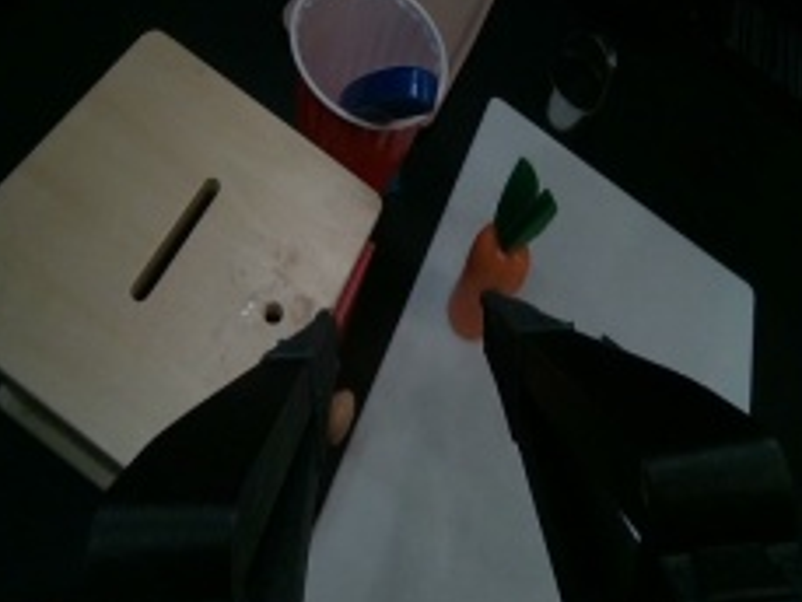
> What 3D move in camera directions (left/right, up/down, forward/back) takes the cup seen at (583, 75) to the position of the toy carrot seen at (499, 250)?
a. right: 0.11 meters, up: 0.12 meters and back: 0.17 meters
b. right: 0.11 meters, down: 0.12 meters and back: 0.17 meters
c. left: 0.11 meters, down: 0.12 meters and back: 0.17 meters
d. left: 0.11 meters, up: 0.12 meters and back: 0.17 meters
c.
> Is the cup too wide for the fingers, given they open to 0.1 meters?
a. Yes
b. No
b.
